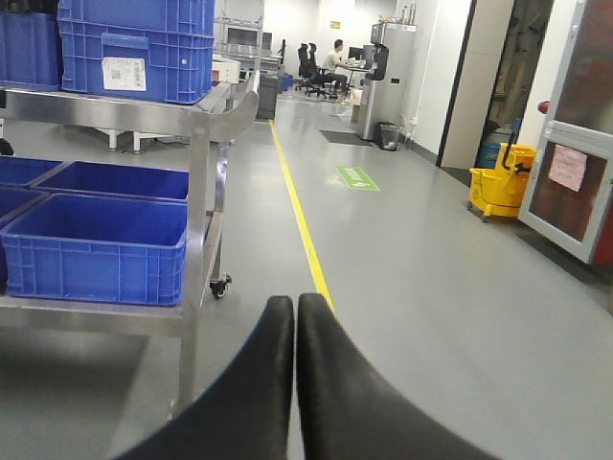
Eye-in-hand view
distance from camera to the surface at column 569, row 90 (m):
2.70
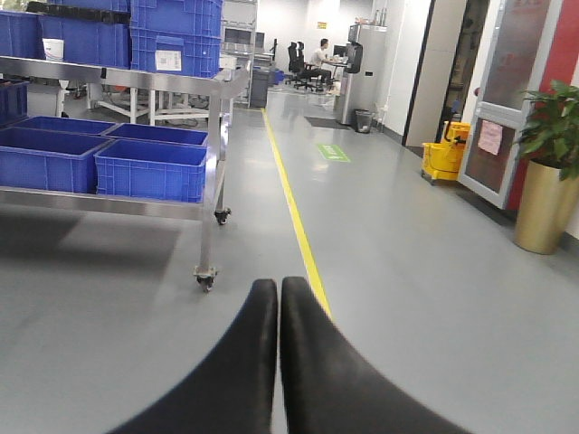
distance from camera to the surface at column 150, row 328 (m):
1.59
